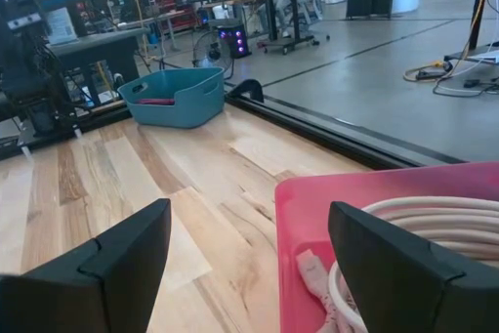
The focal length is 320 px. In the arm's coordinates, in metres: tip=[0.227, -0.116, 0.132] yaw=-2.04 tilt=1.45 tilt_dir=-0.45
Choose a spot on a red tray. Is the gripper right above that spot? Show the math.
Red tray: at (492, 181)
Going straight down, the gripper lands: below the image
Offset right in the image: about 0.184 m
Offset up in the image: about 0.118 m
Image right, in the arm's axes = (cos(yaw), sin(yaw)) = (cos(-2.04), sin(-2.04)) = (-0.452, -0.892)
Image up, in the arm's axes = (-sin(yaw), cos(yaw)) = (0.892, -0.452)
Move = offset right * image right + offset up * image up = 0.184 * (-0.452, -0.892) + 0.118 * (0.892, -0.452) = (0.022, -0.217) m
Target = tip + move = (0.227, -0.116) + (0.022, -0.217) = (0.249, -0.333) m
Length of the move = sqrt(0.022^2 + (-0.217)^2) = 0.218 m
Lined up (within 0.02 m)? 0.218 >= 0.02, so no
